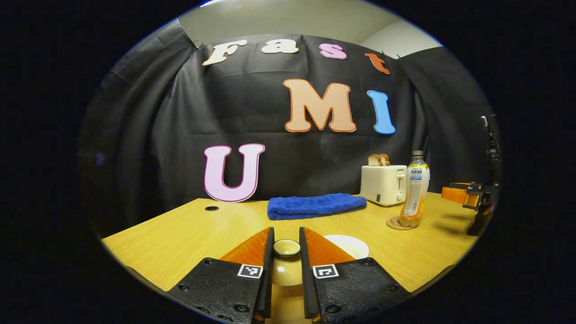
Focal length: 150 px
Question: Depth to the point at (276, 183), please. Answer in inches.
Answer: 25.4

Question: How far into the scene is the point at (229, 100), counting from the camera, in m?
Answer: 0.628

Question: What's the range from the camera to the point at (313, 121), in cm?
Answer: 65.6

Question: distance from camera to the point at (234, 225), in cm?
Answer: 34.1

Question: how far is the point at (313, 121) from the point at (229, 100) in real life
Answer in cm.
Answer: 44.3

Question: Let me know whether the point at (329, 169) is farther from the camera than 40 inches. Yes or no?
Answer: No.

